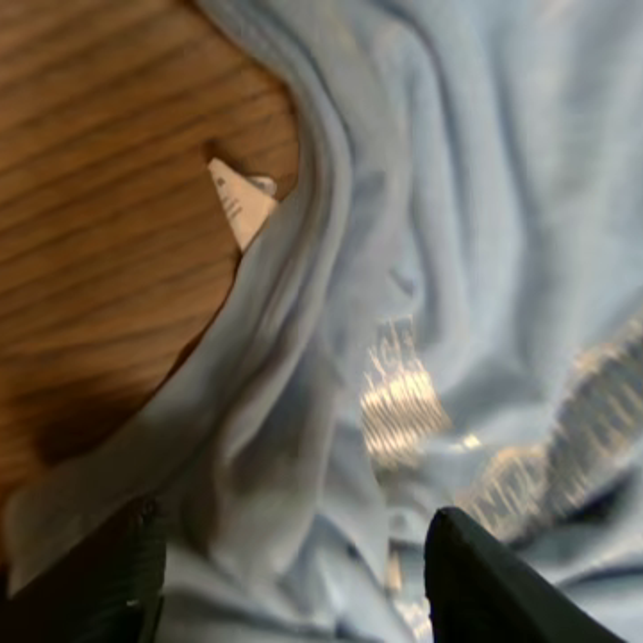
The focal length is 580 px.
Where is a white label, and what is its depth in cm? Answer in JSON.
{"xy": [242, 199], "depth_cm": 16.6}
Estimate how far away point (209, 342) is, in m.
0.18
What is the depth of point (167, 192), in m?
0.16
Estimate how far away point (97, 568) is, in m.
0.07
